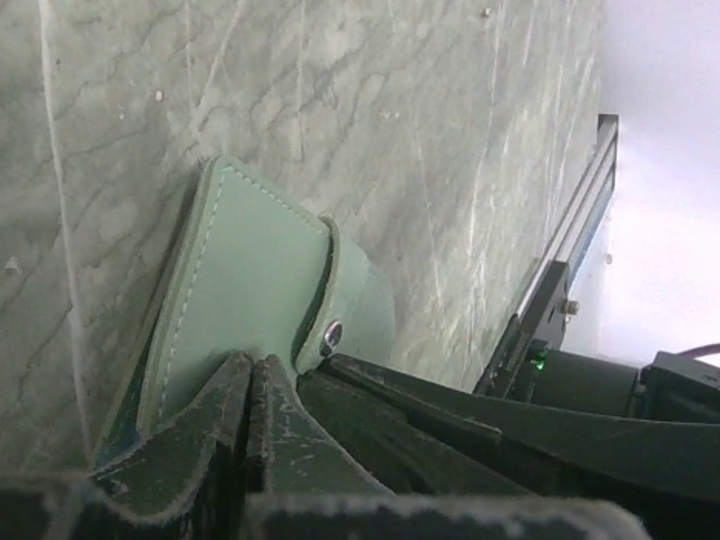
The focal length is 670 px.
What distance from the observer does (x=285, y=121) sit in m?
0.166

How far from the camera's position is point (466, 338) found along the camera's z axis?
0.330m

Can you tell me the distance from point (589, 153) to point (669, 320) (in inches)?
9.53

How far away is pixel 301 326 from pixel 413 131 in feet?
0.309

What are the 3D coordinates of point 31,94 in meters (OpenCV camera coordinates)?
(-0.053, -0.028, 0.102)

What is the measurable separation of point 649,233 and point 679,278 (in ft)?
0.170

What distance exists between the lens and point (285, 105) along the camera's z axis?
0.542 feet

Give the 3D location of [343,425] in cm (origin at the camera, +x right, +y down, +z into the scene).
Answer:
(-0.4, 3.6, 15.4)

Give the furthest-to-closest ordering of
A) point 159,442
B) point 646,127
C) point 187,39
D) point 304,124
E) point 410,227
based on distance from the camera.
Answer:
point 646,127, point 410,227, point 304,124, point 187,39, point 159,442

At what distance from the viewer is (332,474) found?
81mm

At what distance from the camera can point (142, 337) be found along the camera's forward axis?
133mm

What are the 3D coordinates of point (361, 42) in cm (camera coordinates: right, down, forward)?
(0.0, -6.5, 19.3)

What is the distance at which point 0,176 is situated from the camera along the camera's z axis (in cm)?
9.9

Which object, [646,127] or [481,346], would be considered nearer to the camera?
[481,346]

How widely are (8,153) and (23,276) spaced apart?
0.81 inches

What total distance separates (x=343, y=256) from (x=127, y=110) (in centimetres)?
7.7

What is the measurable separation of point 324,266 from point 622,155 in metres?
0.506

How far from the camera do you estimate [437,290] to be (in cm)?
28.1

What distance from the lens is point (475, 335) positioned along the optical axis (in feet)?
1.126

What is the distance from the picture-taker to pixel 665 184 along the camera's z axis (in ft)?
2.009

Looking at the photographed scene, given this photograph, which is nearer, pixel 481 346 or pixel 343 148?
pixel 343 148

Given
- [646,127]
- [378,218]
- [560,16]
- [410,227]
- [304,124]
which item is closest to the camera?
[304,124]
